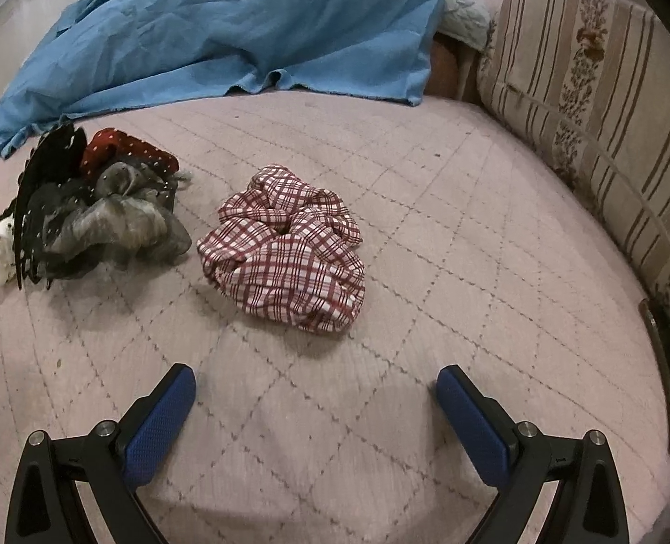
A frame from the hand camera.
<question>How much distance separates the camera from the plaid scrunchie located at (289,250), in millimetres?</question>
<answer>111 millimetres</answer>
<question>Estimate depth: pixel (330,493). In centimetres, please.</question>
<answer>8.0 centimetres</answer>
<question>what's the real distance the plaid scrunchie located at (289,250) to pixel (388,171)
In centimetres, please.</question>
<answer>14.2 centimetres</answer>
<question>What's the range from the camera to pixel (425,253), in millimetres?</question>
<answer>162 millimetres</answer>
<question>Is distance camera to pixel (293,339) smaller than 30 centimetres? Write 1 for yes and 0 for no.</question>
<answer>1</answer>
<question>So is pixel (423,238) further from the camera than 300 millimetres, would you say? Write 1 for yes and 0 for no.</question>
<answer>0</answer>
